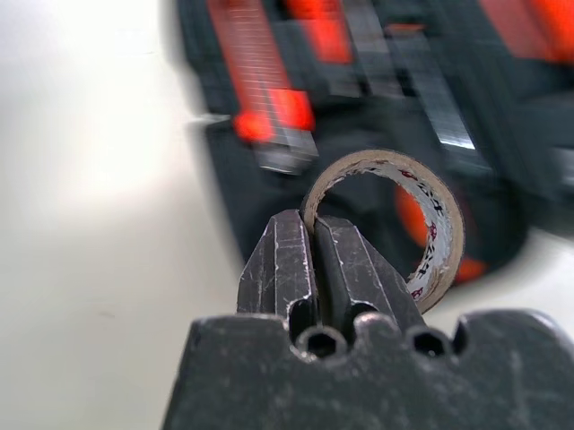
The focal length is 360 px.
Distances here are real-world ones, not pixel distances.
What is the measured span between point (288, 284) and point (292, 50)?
0.459ft

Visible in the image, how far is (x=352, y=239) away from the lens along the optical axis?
0.078 m

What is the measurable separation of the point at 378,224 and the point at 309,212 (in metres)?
0.036

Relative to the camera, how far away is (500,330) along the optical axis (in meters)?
0.051

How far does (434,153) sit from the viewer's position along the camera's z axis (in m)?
0.160

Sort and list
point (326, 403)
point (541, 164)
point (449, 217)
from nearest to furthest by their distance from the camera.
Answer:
1. point (326, 403)
2. point (449, 217)
3. point (541, 164)

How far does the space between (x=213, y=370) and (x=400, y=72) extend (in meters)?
0.165

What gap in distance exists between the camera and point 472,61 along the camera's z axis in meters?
0.168

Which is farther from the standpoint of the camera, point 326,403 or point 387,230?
point 387,230

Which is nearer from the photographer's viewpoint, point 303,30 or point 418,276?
point 418,276

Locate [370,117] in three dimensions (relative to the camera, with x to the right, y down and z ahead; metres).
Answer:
(0.040, -0.044, 0.164)

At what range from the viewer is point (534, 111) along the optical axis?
6.21 inches

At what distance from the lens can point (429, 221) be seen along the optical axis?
11.4 cm

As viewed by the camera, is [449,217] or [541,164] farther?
[541,164]

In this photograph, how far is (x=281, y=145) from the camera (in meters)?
0.159

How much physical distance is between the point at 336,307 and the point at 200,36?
0.159 m

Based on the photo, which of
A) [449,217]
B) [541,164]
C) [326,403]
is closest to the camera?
[326,403]

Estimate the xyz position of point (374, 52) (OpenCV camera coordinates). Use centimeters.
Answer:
(4.4, -7.8, 17.1)

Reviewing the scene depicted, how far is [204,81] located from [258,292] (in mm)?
133

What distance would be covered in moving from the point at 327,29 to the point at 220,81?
2.32 inches

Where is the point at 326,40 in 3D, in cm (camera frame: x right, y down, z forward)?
(2.1, -8.4, 17.2)

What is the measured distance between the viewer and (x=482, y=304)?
158mm

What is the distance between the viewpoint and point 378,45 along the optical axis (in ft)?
0.563
